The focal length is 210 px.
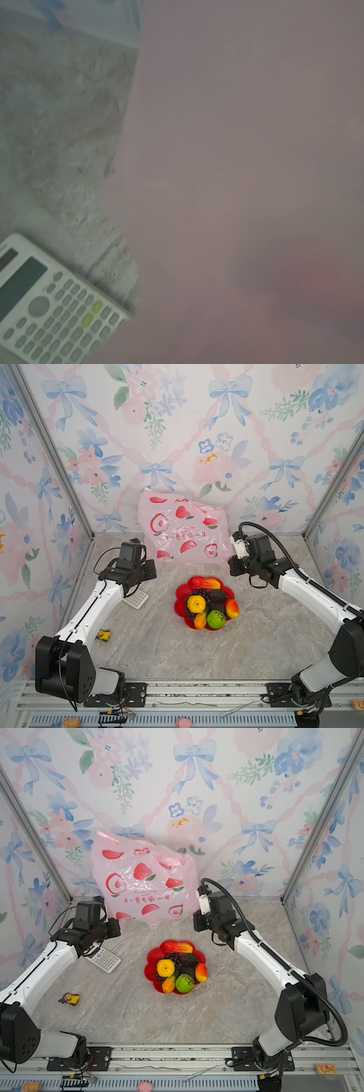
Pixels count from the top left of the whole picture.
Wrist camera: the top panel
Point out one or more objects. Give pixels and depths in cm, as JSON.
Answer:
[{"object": "white calculator", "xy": [33, 304], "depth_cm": 23.7}]

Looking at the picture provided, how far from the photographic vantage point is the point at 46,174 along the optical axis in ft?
0.972

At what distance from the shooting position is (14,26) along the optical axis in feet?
1.182

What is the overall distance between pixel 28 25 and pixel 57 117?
0.522ft

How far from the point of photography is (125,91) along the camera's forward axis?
360mm

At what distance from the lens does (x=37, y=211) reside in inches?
11.03

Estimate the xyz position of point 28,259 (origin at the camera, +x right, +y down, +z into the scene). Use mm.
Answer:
(-163, 79, 251)

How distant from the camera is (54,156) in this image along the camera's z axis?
1.003ft

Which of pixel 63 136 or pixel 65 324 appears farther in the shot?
pixel 63 136

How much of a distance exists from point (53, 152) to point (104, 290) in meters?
0.181

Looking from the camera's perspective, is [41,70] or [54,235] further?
[41,70]

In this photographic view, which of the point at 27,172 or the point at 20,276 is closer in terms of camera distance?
the point at 20,276

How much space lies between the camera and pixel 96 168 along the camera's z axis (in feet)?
1.019

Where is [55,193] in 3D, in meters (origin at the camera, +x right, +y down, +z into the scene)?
(-0.157, 0.014, 0.290)

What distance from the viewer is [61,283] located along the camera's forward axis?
0.812ft

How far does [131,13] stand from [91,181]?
26.7cm

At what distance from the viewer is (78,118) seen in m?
0.329

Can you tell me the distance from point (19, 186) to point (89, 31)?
276 mm
